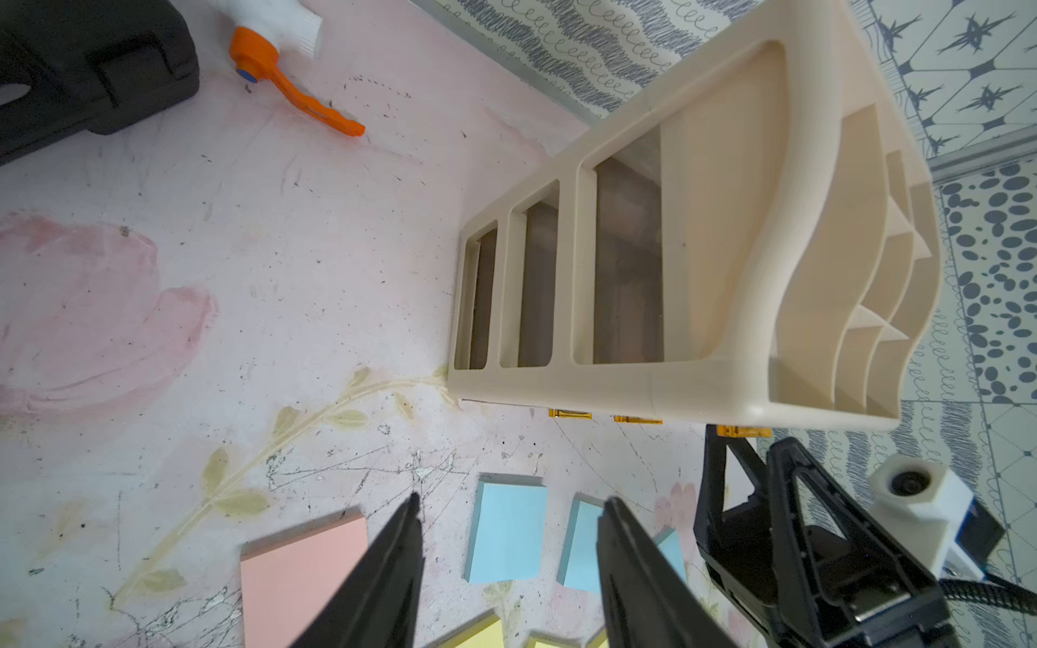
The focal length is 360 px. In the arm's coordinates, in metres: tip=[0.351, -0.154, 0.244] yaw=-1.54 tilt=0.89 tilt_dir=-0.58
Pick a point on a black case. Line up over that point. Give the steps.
Black case: pixel (84, 68)
Spot straight below the gripper: (339, 444)
Error right in the image ~ -0.146 m
Error up in the image ~ 0.183 m
Image right, in the arm's axes = (cos(yaw), sin(yaw)) = (cos(-1.54), sin(-1.54)) = (0.031, -1.000)
Image up, in the arm's axes = (-sin(yaw), cos(yaw)) = (1.000, 0.031)
Move = error right * image right + error up * image up = -0.146 * (0.031, -1.000) + 0.183 * (1.000, 0.031) = (0.178, 0.152) m
New position = tip + move = (0.351, -0.154) + (0.178, 0.152) = (0.529, -0.002) m
Length of the move = sqrt(0.178**2 + 0.152**2) = 0.234 m
Lined up already (within 0.02 m)? 0.234 >= 0.02, so no
